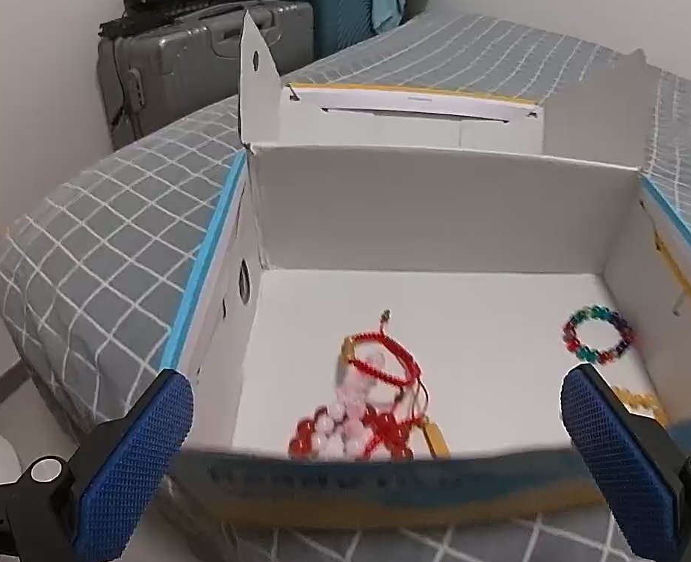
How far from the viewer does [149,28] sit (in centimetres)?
72.6

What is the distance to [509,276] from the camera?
0.40 metres

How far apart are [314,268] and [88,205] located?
0.943 feet

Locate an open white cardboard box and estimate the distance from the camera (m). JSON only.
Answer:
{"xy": [437, 214], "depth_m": 0.362}

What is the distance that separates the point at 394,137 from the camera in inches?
21.39

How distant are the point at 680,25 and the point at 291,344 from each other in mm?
1297

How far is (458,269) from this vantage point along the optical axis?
0.40 metres

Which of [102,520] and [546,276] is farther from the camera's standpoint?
[546,276]

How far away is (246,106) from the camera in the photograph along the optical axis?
0.34 meters

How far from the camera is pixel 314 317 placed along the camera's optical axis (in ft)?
1.20

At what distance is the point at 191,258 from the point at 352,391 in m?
0.20

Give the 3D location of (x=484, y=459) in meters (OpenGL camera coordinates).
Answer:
(0.053, -0.071, -0.166)

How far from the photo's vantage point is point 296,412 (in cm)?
30.3

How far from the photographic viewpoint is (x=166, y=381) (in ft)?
0.34

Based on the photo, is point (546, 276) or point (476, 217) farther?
point (546, 276)

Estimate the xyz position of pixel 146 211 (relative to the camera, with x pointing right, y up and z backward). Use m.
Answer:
(-0.216, 0.072, -0.462)

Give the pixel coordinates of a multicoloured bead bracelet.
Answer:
[598,334]

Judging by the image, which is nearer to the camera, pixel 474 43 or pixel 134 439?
pixel 134 439

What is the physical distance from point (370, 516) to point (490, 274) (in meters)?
0.26
